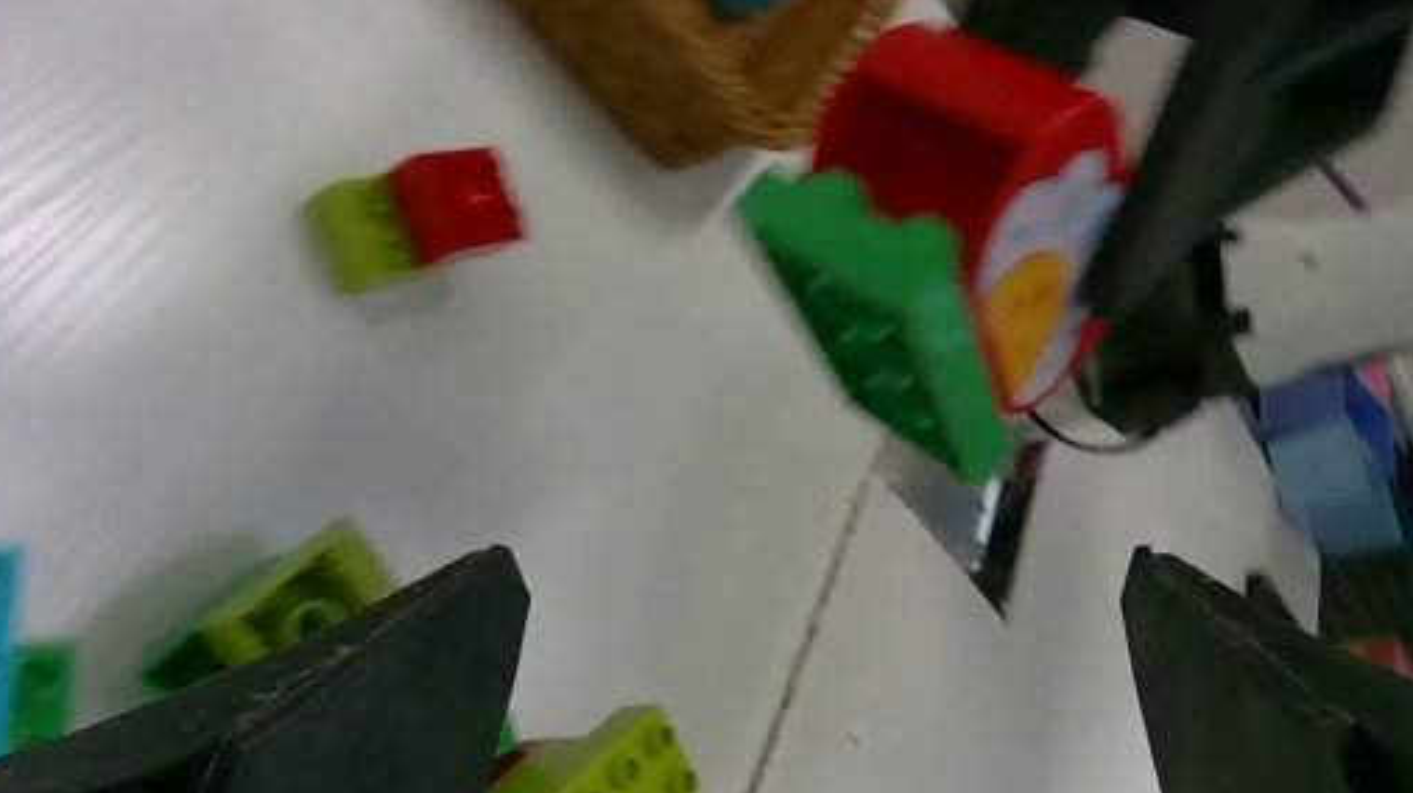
In a camera frame with z pointing forward, is the z-offset from the green lego at (872, 286) to the lime brick at (358, 224) negative or positive?
(A) positive
(B) negative
(A) positive
After rotating the image a quarter turn to the left, would the green lego at (872, 286) sit above or below the lime brick at (358, 224)?
(A) above
(B) below
(A) above
Consider two claims. First: the lime brick at (358, 224) is farther from the lens than the green lego at (872, 286). Second: the green lego at (872, 286) is farther from the lens than the lime brick at (358, 224). Which one is correct, the second claim or the first claim?
(A) the first claim
(B) the second claim
(A) the first claim
To line the lime brick at (358, 224) up vertically with the green lego at (872, 286) in the picture, must the lime brick at (358, 224) slide to the right?
(A) no
(B) yes
(B) yes
